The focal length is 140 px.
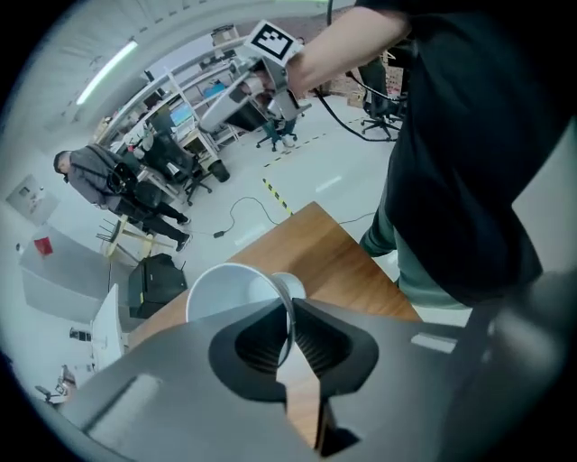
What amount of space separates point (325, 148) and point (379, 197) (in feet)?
3.210

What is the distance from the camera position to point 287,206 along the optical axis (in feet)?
4.391

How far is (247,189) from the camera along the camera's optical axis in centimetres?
159.5

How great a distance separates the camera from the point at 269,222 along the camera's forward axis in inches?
51.30

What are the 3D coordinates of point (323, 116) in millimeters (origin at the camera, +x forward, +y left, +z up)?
(2083, -664, 2118)

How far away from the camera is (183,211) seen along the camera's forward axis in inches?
69.96

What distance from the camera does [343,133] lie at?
1.710m

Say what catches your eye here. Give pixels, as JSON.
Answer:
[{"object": "white cup", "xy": [227, 291]}]

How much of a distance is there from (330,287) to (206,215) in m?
1.768

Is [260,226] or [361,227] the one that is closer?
[361,227]

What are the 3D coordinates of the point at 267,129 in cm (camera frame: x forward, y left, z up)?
(143.2, 25.2, 122.0)

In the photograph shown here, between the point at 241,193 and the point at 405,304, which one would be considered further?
the point at 241,193

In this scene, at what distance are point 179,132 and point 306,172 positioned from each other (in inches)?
75.97

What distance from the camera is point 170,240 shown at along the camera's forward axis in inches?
61.04

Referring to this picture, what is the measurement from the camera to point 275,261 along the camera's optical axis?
1.000 feet

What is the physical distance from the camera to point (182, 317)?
0.286 meters

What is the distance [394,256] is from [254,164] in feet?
6.418

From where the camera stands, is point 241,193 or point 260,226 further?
point 241,193
